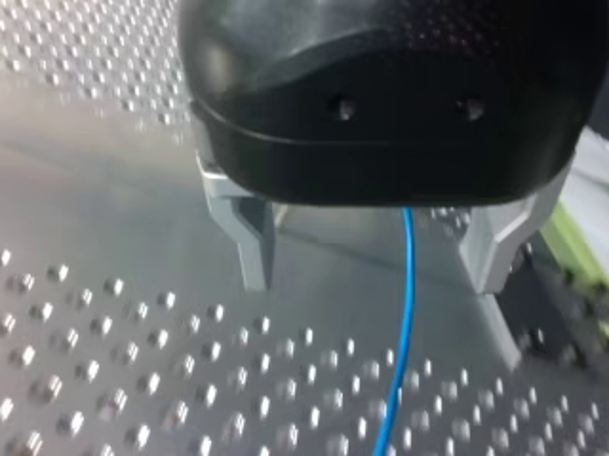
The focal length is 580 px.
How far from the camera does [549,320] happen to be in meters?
0.332

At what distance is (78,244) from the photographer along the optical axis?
0.235 metres

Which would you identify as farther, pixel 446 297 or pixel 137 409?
pixel 446 297

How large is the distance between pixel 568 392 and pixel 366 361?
0.388ft

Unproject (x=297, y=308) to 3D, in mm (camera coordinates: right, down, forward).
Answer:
(-3, 36, 257)

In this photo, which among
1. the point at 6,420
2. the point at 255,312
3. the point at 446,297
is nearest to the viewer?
the point at 6,420

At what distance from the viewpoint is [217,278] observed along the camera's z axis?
0.825 ft

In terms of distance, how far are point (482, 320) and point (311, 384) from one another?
128 millimetres

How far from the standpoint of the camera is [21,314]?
7.86 inches

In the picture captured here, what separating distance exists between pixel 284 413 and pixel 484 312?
0.153 m

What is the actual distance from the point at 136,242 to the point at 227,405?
86 mm

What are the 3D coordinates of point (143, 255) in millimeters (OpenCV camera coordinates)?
(-67, 12, 245)

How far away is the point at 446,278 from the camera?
0.328 metres

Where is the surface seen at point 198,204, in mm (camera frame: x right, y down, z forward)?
(-52, -12, 287)

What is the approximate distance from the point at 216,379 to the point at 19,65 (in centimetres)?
21.5

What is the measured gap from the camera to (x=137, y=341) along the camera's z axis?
0.209 m

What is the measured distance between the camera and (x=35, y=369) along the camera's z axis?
7.31 inches

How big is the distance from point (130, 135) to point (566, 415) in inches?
10.29

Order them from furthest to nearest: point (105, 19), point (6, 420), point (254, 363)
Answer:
point (105, 19), point (254, 363), point (6, 420)

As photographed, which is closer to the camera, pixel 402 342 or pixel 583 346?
pixel 402 342

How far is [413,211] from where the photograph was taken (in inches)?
14.79

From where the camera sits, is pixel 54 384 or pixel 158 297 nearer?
pixel 54 384

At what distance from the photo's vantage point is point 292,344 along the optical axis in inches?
9.38
